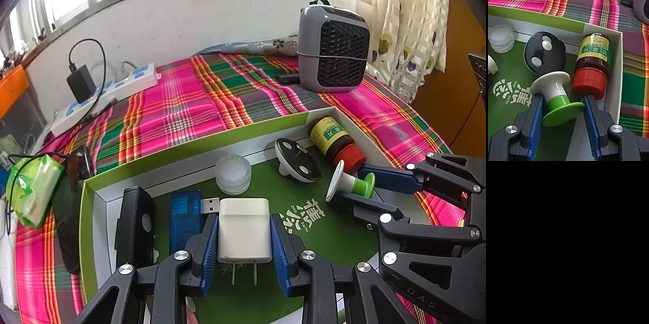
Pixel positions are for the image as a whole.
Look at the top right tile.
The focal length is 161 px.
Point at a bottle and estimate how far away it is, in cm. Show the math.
Location: (593, 63)
Endpoints: (575, 63), (609, 69)
Size in pixels = sqrt((609 - 575)^2 + (69 - 63)^2) = 35 px
Physical size ≈ 2.9 cm
Distance = focal length * physical size / size in pixels = 161 * 2.9 / 35 = 13.3 cm
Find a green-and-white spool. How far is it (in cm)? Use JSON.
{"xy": [557, 98], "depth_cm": 10.9}
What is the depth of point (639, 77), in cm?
15.5
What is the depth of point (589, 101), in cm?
10.6
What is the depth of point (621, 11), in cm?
21.6
